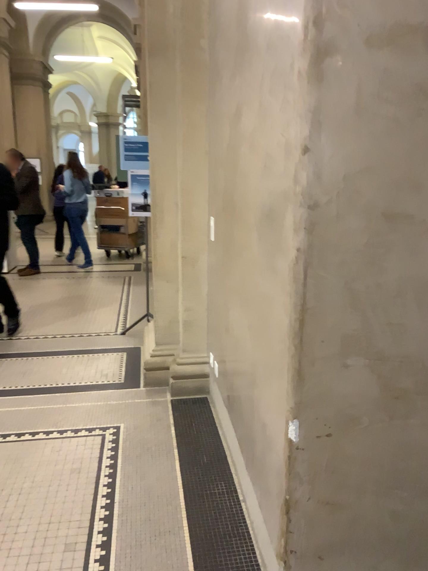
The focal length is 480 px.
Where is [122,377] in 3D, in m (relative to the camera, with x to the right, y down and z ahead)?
(-0.69, 0.69, 3.56)

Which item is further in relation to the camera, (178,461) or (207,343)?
(207,343)

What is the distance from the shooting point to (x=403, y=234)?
4.29 ft

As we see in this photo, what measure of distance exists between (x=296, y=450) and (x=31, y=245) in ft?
13.3

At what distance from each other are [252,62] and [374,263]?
3.11 ft

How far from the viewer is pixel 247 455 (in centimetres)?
206

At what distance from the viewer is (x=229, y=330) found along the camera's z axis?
7.92ft

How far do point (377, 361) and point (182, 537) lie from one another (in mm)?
1199

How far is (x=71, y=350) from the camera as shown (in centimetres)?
409

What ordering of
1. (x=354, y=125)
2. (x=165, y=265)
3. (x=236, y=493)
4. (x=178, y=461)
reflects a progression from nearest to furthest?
1. (x=354, y=125)
2. (x=236, y=493)
3. (x=178, y=461)
4. (x=165, y=265)

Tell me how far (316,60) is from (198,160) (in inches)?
72.7

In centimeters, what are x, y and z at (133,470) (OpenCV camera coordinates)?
(-42, 95, 244)

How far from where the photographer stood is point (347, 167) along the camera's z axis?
1.28 m

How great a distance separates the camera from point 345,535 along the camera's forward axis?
154cm

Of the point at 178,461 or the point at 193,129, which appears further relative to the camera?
the point at 193,129

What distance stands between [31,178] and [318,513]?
3902 millimetres

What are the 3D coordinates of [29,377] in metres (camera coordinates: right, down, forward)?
(-1.39, 0.70, 3.58)

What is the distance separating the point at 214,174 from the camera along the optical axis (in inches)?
105

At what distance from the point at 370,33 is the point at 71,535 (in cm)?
212

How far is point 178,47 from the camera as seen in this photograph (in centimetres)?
291

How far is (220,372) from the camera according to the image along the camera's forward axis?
8.92 feet

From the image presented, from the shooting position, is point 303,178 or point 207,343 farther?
point 207,343

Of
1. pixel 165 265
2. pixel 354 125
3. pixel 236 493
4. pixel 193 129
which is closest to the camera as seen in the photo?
pixel 354 125
